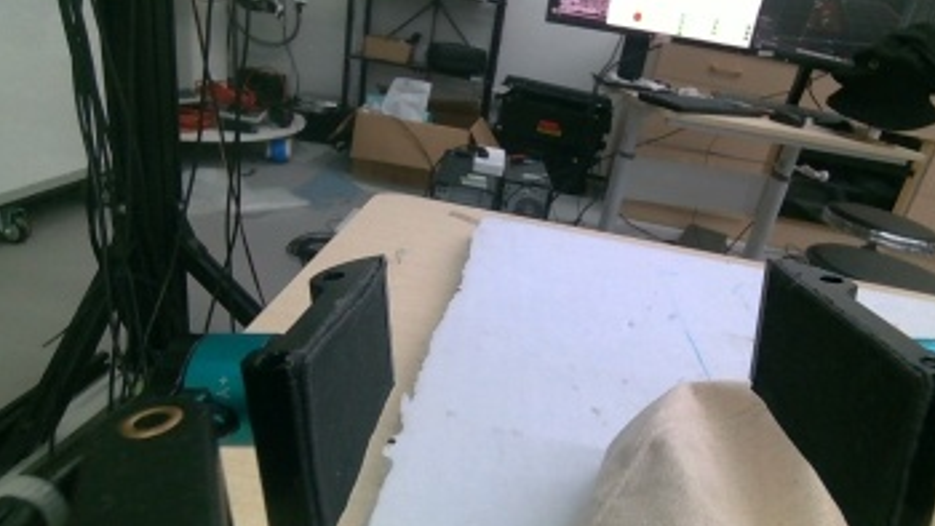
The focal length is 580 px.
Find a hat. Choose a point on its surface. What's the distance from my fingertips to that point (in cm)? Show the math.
Where the fingertips would meet: pixel (571, 301), depth ≈ 11.2 cm
Hat: pixel (898, 76), depth ≈ 147.4 cm
Ahead = object depth - fingertip depth = 147.4 - 11.2 = 136.2 cm
Right of the fingertips ≈ 97.3 cm
Down from the fingertips ≈ -49.8 cm
Total distance = √(ahead² + right² + down²) = √(136.2² + 97.3² + (-49.8)²) = 174.6 cm
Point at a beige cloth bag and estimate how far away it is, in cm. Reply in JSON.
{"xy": [711, 516], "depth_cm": 13.1}
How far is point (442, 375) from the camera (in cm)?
24.3
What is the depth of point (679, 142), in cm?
255.2
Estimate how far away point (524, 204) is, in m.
1.675
